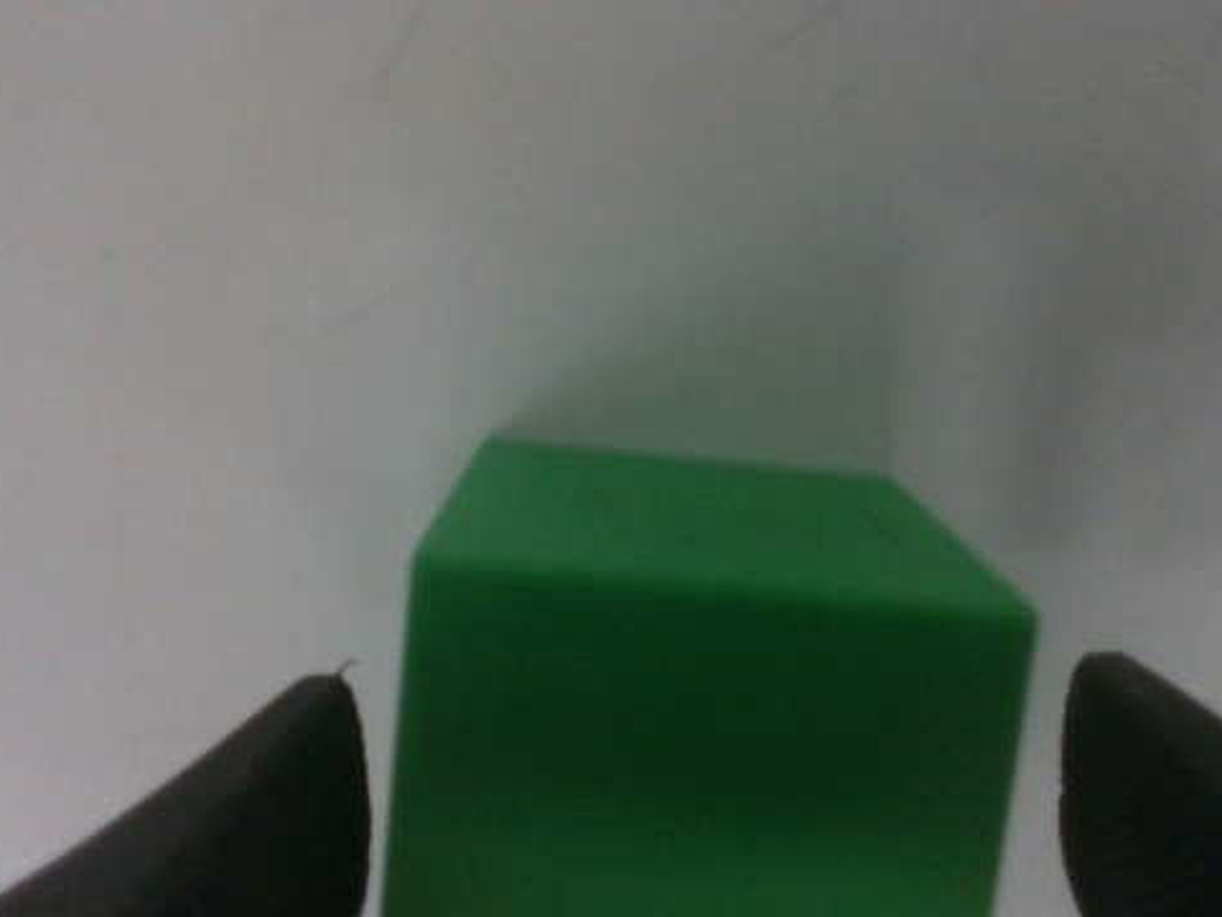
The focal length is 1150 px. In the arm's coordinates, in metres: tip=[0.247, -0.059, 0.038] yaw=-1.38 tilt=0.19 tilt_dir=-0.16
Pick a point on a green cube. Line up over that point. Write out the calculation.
Green cube: at (714, 689)
Spot straight below the gripper: (723, 741)
Offset right in the image: about -0.002 m
Offset up in the image: about 0.013 m
Image right, in the arm's axes = (cos(yaw), sin(yaw)) = (cos(-1.38), sin(-1.38)) = (0.190, -0.982)
Image up, in the arm's axes = (-sin(yaw), cos(yaw)) = (0.982, 0.190)
Move = offset right * image right + offset up * image up = -0.002 * (0.190, -0.982) + 0.013 * (0.982, 0.190) = (0.012, 0.004) m
Target = tip + move = (0.247, -0.059) + (0.012, 0.004) = (0.259, -0.055) m
Length of the move = sqrt(0.012^2 + 0.004^2) = 0.013 m
Lined up before moving (within 0.02 m)? 0.013 < 0.02, so yes
